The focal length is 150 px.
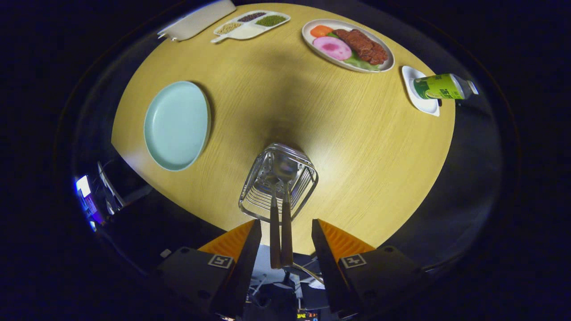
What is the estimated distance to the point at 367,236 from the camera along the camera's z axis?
0.326 metres

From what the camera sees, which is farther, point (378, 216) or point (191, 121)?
point (378, 216)

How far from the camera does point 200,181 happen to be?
279 mm

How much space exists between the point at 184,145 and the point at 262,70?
232mm

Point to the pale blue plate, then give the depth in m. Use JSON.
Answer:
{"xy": [177, 125], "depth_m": 0.235}

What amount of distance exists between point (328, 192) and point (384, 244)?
1.147 feet

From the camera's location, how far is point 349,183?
0.268 metres

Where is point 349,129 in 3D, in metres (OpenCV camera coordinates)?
(0.108, -0.076, 0.236)

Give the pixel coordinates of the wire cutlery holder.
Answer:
[279,183]

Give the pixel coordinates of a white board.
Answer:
(196,20)

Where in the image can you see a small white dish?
[419, 104]

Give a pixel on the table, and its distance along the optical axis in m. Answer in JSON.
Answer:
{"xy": [357, 147], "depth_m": 0.246}

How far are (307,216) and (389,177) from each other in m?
0.204

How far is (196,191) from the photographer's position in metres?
0.288

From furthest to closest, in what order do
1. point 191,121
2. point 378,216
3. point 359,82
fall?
point 378,216
point 191,121
point 359,82

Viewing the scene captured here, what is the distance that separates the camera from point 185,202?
0.993 feet

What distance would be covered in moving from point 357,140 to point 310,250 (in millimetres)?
348

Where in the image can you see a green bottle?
(441, 87)

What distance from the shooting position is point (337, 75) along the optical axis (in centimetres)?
20.9

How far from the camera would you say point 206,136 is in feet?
0.738

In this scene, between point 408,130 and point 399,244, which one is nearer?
point 408,130

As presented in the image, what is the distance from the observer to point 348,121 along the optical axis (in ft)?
0.763

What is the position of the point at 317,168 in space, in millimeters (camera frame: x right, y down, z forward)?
(51, 4, 261)
